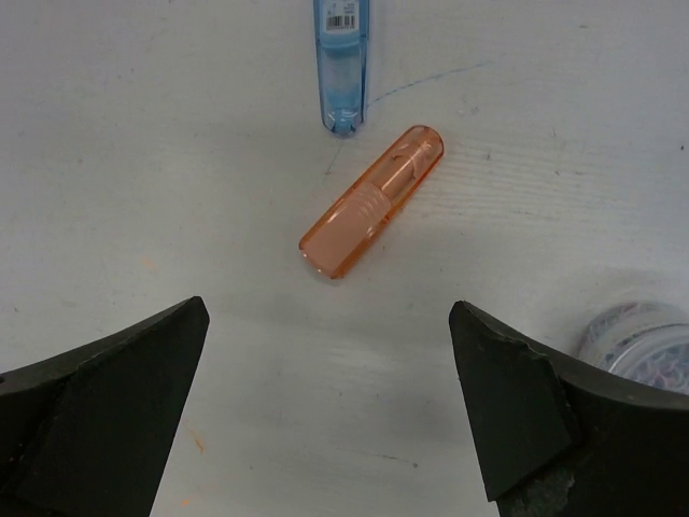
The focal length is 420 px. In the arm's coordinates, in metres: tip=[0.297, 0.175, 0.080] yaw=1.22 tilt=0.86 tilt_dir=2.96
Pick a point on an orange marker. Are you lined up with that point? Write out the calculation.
Orange marker: at (348, 228)
Spot straight below the gripper: (357, 291)
Gap right in the picture ~ -0.002 m
Gap up in the picture ~ 0.031 m
Picture right, in the arm's axes = (cos(yaw), sin(yaw)) = (cos(1.22), sin(1.22)) = (0.344, 0.939)
Picture up, in the arm's axes = (-sin(yaw), cos(yaw)) = (-0.939, 0.344)
Move = gap right * picture right + gap up * picture up = -0.002 * (0.344, 0.939) + 0.031 * (-0.939, 0.344) = (-0.030, 0.009) m
Goal = tip + move = (0.297, 0.175) + (-0.030, 0.009) = (0.267, 0.184) m
Distance to move = sqrt((-0.030)**2 + 0.009**2) = 0.031 m
Lined up (within 0.02 m)? 0.031 >= 0.02, so no
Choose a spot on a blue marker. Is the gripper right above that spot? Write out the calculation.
Blue marker: at (340, 21)
Spot straight below the gripper: (357, 291)
Gap right in the picture ~ -0.006 m
Gap up in the picture ~ 0.126 m
Picture right, in the arm's axes = (cos(yaw), sin(yaw)) = (cos(1.22), sin(1.22)) = (0.344, 0.939)
Picture up, in the arm's axes = (-sin(yaw), cos(yaw)) = (-0.939, 0.344)
Move = gap right * picture right + gap up * picture up = -0.006 * (0.344, 0.939) + 0.126 * (-0.939, 0.344) = (-0.120, 0.038) m
Goal = tip + move = (0.297, 0.175) + (-0.120, 0.038) = (0.177, 0.213) m
Distance to move = sqrt((-0.120)**2 + 0.038**2) = 0.126 m
Lined up (within 0.02 m)? 0.126 >= 0.02, so no
